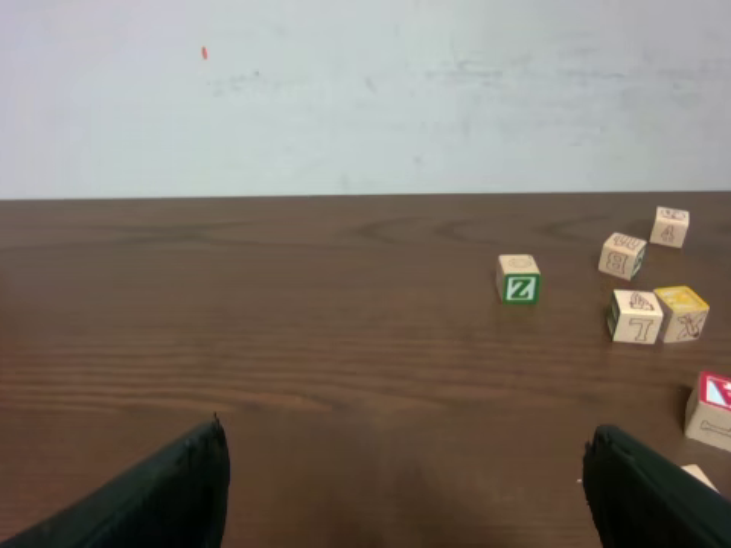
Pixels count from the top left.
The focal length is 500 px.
Query: Depth reading at the spot at <517, 121> in m?
Result: Approximately 0.551m.
Query: the spot at <369, 280> further from lens than the spot at <244, 501>
(yes/no)
Result: Yes.
Query: Could you figure out which of the spot at <649, 382> and the spot at <178, 329> is farther away?
Result: The spot at <178, 329>.
Query: Estimate how far from the lens the spot at <549, 381> is. Measure in m.
Result: Approximately 0.329m.
Query: How far into the scene is the spot at <29, 338>, counting from the camera in m?
Result: Approximately 0.401m.
